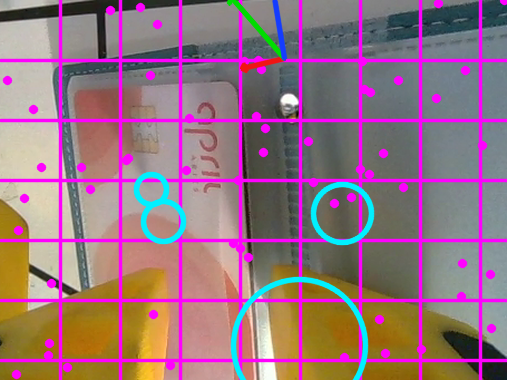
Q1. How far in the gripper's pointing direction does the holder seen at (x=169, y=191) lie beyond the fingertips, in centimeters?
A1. ~2.5 centimetres.

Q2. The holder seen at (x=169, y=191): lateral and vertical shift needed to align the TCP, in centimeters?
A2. Left by 1.2 centimetres; up by 0.8 centimetres.

